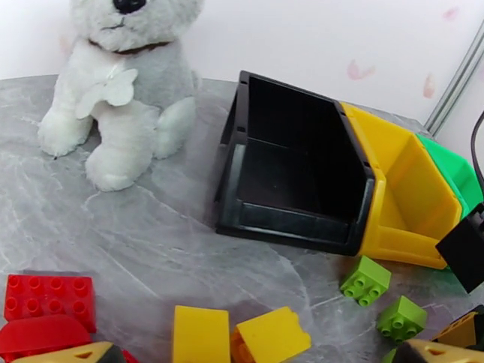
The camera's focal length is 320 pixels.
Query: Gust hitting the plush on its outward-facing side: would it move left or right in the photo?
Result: Right
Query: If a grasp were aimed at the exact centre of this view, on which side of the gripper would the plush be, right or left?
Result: Left
